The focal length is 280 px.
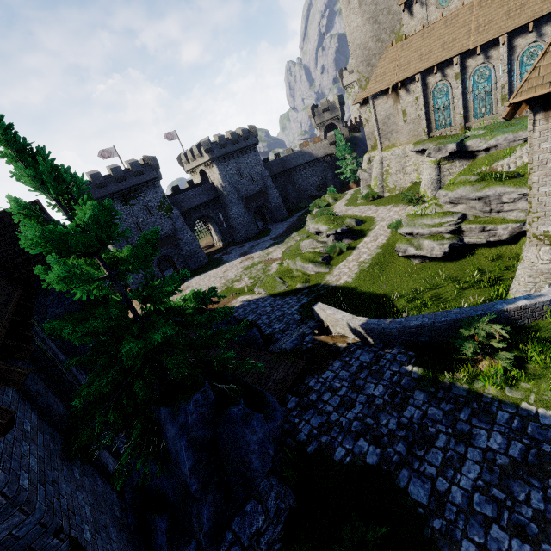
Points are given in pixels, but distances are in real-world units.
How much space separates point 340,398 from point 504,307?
5741 mm

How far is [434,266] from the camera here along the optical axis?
1655cm

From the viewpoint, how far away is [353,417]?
7.75 m

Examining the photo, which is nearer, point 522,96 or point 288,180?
point 522,96

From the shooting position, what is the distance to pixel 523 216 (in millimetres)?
13859

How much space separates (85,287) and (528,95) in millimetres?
13593

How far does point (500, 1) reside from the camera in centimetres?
2016

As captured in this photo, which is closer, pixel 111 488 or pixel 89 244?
pixel 89 244

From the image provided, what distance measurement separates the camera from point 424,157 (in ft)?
86.0

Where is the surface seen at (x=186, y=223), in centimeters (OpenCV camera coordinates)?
(-1505, -880, 4653)

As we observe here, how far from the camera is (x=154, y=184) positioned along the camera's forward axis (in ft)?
130

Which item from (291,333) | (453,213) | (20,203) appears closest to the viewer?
(20,203)

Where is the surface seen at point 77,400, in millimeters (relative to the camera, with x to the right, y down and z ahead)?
(-4274, 2698, 5934)

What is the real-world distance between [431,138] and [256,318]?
78.8 feet

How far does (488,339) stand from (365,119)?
3277 cm

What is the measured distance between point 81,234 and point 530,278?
1527 cm

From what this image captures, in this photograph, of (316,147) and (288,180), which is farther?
(288,180)

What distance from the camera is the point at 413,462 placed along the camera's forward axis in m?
6.43

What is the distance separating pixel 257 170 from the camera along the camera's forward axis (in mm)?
51188

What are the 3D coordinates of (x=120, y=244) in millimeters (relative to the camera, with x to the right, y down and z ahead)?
(-20755, -4220, 37000)

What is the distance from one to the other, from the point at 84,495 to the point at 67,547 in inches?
59.4

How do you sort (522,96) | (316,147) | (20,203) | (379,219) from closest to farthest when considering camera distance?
1. (20,203)
2. (522,96)
3. (379,219)
4. (316,147)

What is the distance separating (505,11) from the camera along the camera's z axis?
19.9m
